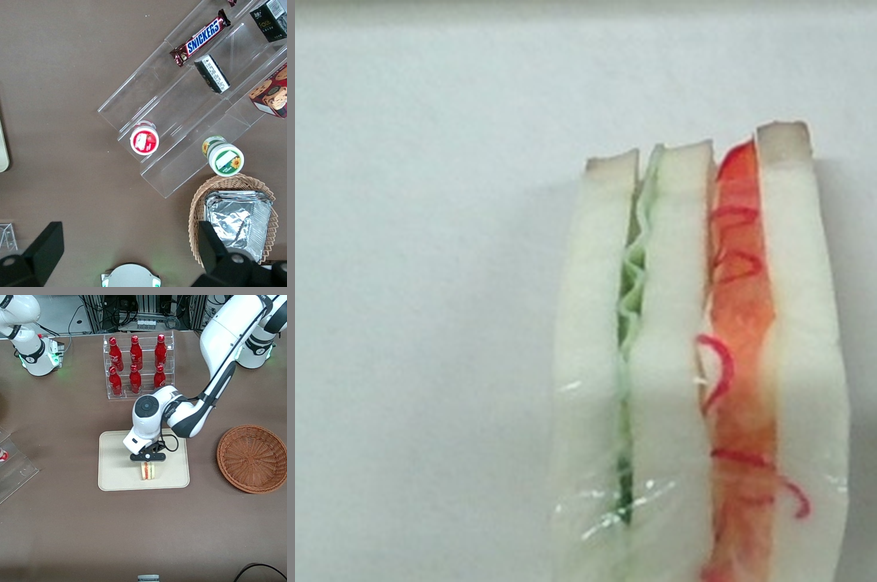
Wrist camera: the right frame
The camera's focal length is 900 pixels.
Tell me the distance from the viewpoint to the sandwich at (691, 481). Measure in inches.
5.3 in
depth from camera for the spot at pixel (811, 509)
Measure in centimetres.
13.0 cm
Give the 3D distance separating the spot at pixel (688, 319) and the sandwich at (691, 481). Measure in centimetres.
2.9 cm
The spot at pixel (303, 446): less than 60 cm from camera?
Yep
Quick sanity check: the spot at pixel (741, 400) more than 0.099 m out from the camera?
Yep
